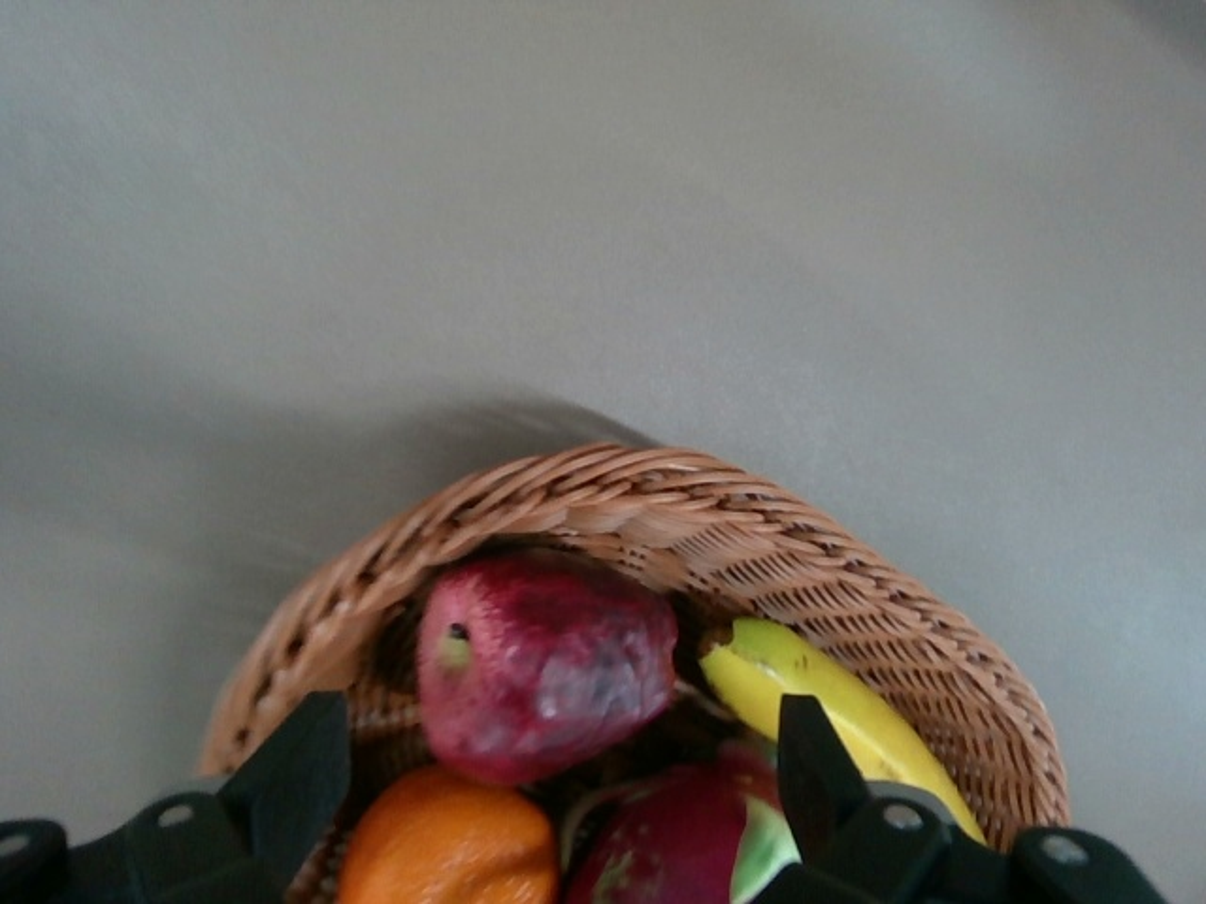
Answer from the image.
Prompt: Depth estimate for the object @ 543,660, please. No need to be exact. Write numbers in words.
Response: Twenty-one centimetres.

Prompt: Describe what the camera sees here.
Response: A woven wicker container holding several pieces of fruit sits on a plain grey surface. Inside are a yellow banana, an orange citrus fruit and two reddish-pink fruits. The two dark jaws of a gripper reach in from the bottom corners of the view.

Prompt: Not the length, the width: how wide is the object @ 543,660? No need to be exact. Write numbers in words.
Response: Eight centimetres.

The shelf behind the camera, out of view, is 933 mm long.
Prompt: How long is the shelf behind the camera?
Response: The shelf behind the camera is 933 mm long.

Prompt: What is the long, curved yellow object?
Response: A banana

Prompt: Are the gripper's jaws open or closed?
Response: Open, spread apart

